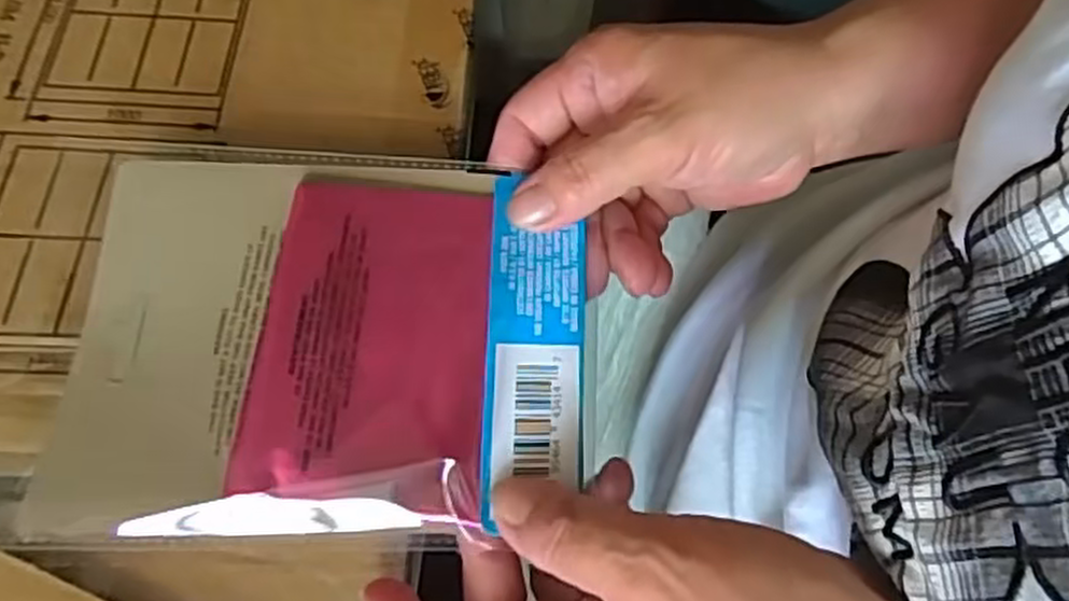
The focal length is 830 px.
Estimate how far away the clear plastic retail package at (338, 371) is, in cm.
24.8
